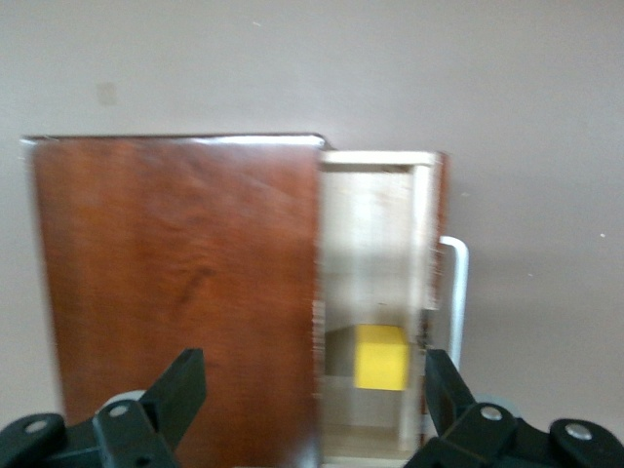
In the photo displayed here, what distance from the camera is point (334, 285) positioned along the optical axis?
41.1 cm

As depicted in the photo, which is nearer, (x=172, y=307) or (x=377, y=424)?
(x=172, y=307)

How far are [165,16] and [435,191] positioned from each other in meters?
0.43

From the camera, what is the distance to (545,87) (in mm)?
470

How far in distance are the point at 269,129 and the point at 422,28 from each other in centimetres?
23.2

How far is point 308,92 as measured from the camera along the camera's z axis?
49.9cm

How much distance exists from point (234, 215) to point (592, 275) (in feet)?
1.58

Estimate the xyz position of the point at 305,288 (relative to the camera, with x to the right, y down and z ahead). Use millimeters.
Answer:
(-8, 43, 324)

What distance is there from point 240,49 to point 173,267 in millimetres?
322

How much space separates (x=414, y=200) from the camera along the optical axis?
36.1 cm

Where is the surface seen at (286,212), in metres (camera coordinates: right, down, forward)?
(-0.024, -0.022, 0.315)

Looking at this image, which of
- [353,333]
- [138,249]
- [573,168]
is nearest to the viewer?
[138,249]

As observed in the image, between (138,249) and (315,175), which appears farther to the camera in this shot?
(138,249)

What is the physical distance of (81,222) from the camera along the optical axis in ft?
1.10

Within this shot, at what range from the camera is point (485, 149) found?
489 mm

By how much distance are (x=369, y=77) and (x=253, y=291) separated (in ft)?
1.06

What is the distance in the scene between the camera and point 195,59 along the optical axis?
0.51m

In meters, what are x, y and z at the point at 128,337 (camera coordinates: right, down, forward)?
(-0.175, 0.093, 0.351)

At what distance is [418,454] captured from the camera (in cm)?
8.3

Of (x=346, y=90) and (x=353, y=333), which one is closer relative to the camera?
(x=353, y=333)

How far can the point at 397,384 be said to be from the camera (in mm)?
377

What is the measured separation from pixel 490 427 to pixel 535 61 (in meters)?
0.51

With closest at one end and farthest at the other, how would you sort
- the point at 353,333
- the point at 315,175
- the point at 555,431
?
the point at 555,431 < the point at 315,175 < the point at 353,333
